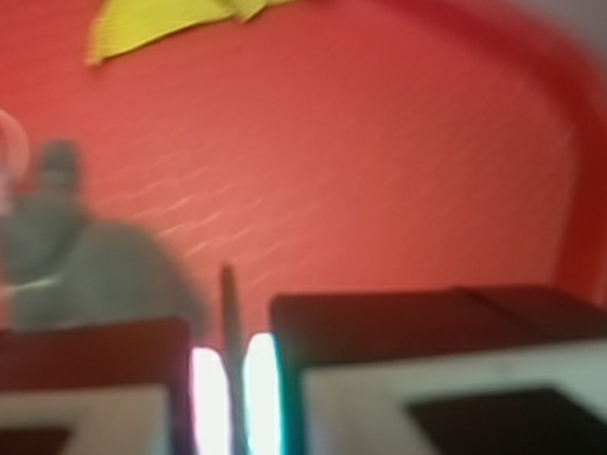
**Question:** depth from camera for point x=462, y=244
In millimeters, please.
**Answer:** about 199 mm

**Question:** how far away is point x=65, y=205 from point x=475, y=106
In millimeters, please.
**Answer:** about 158 mm

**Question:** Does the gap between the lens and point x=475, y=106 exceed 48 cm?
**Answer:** no

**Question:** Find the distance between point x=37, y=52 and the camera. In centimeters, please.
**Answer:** about 17.0 cm

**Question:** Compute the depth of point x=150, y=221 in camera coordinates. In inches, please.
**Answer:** about 6.8 in

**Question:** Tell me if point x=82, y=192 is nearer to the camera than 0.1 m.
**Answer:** no

